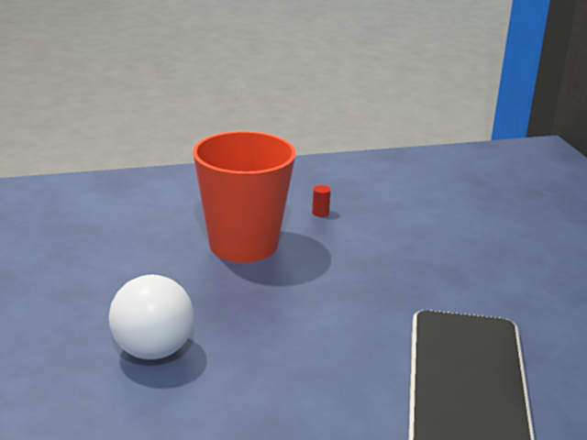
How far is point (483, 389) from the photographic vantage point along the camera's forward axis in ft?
1.880

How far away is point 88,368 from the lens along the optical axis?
0.590 metres

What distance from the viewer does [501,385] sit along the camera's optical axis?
22.72 inches

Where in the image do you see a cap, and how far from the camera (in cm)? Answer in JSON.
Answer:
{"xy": [321, 201], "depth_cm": 78.3}

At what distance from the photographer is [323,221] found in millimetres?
784

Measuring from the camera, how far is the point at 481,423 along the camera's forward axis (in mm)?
543

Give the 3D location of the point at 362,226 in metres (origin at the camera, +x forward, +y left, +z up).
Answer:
(0.778, -0.061, -0.006)

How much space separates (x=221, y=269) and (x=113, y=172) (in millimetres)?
208

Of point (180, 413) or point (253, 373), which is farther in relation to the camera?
point (253, 373)

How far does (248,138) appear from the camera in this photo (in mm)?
736

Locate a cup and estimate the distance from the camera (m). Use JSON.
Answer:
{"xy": [243, 195], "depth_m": 0.677}

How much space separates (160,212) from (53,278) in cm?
13.3

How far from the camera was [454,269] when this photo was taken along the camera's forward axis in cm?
72.0

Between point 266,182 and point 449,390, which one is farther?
point 266,182

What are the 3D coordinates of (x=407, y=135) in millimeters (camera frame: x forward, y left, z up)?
(3039, -396, 294)

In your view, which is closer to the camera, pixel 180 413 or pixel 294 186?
pixel 180 413

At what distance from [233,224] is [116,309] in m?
0.147

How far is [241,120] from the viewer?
10.179 ft

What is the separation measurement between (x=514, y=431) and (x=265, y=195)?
26.0cm
